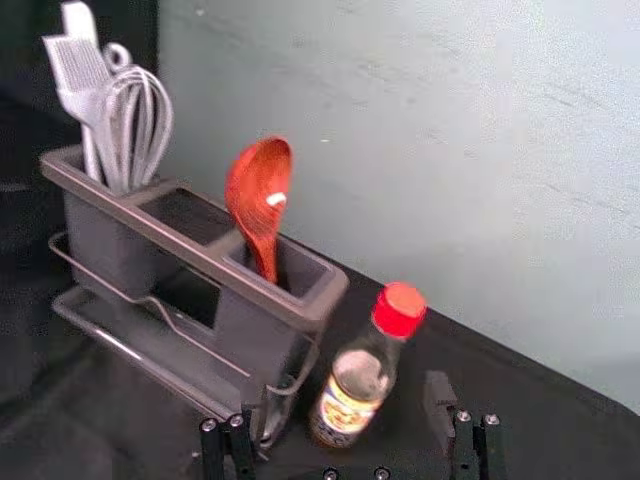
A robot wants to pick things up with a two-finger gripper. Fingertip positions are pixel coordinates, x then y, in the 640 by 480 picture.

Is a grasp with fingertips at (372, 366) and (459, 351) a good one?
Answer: No

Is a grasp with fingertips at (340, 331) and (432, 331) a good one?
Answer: Yes

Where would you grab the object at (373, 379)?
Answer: [[353, 312], [418, 353]]

